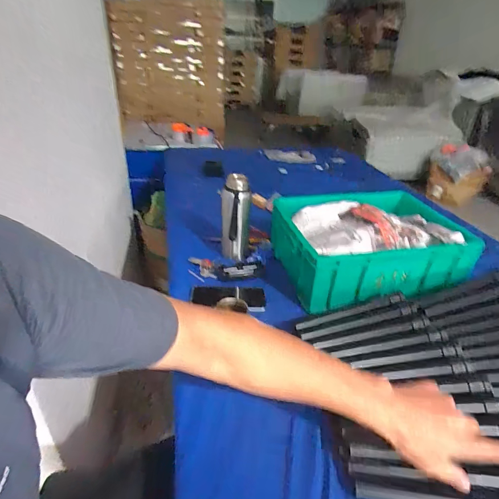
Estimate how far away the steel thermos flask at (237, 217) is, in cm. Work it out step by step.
Edges: (236, 172), (236, 261)
Actual size ≈ 22.3 cm
Size in the image = 261 − 172 = 89 px
Focal length ≈ 340 px
Depth = focal length × actual size / size in the image = 340 × 22.3 / 89 = 85.2 cm
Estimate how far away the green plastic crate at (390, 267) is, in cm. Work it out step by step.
Edges: (290, 279), (483, 240)
Actual size ≈ 48.3 cm
Size in the image = √((483 − 290)² + (279 − 240)²) = 197 px
Depth = focal length × actual size / size in the image = 340 × 48.3 / 197 = 83.4 cm
